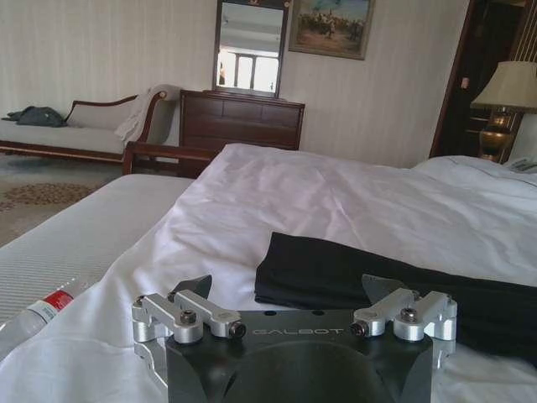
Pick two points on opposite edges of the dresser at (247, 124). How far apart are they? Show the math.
Physical size ≈ 113.9 cm
Edge pixels: (180, 117), (301, 130)
Size in the image = √((301 − 180)² + (130 − 117)²) = 122 px
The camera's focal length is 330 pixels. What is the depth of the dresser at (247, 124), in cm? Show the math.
Depth = focal length × physical size / size in the image = 330 × 113.9 / 122 = 308.1 cm
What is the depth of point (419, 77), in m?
3.517
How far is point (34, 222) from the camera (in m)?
2.018
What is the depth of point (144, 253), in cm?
56.5
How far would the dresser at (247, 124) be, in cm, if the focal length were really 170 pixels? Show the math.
Depth = focal length × physical size / size in the image = 170 × 113.9 / 122 = 158.7 cm
